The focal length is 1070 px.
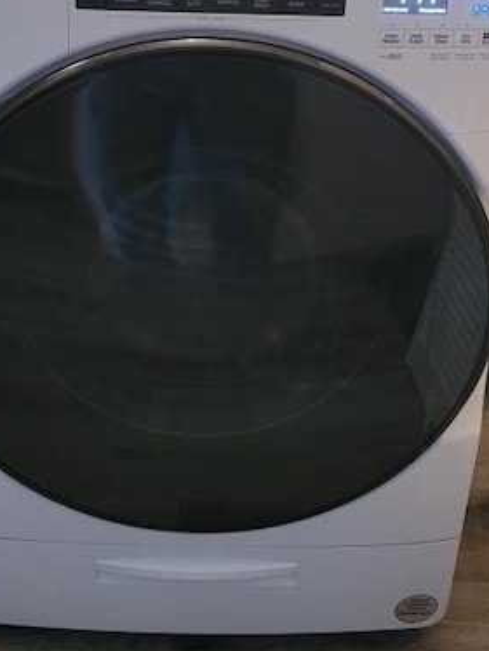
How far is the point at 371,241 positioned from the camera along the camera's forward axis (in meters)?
1.05

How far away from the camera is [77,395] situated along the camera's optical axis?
45.8 inches

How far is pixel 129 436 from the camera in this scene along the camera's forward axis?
1199 millimetres

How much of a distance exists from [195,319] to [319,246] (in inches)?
5.9

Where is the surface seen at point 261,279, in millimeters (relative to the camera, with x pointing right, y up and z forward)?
(17, 47, 1075)

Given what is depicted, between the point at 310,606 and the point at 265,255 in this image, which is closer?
the point at 265,255

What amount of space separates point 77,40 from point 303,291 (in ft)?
1.12

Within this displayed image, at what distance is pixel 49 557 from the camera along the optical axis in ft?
4.36

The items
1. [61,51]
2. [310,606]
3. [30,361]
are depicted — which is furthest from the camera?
[310,606]

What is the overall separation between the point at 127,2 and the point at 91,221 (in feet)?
0.72

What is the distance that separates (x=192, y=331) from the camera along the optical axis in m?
1.11

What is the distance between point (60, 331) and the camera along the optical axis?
3.64 feet

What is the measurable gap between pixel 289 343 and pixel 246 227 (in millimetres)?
157

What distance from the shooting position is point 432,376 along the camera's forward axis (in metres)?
1.16

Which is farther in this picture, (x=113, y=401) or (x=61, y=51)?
(x=113, y=401)

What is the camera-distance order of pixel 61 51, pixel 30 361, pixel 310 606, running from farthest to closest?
pixel 310 606 → pixel 30 361 → pixel 61 51

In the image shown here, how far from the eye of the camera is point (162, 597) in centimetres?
137

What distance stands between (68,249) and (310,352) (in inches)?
11.1

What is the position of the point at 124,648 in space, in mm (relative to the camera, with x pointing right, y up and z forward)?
(-157, -414, 1465)

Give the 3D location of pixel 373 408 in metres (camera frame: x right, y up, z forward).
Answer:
(0.14, -0.09, 1.19)

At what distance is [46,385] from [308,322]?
29 cm

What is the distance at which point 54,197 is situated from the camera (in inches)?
39.4
